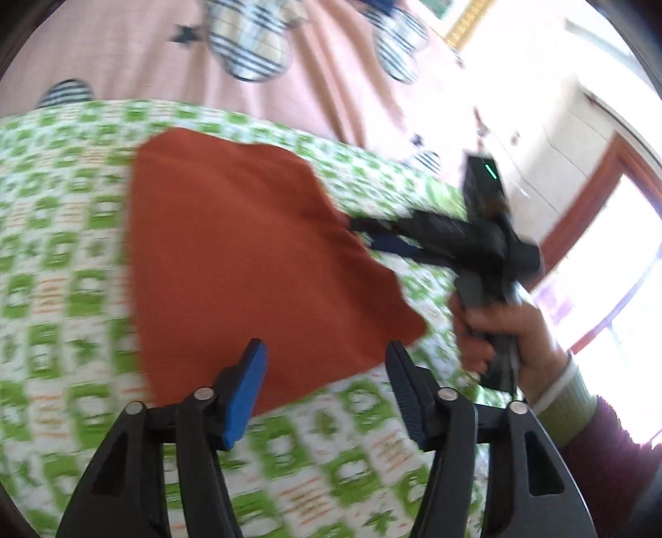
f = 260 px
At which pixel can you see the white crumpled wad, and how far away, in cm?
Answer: I can't see the white crumpled wad here.
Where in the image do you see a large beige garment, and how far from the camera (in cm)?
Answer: I don't see any large beige garment in this image.
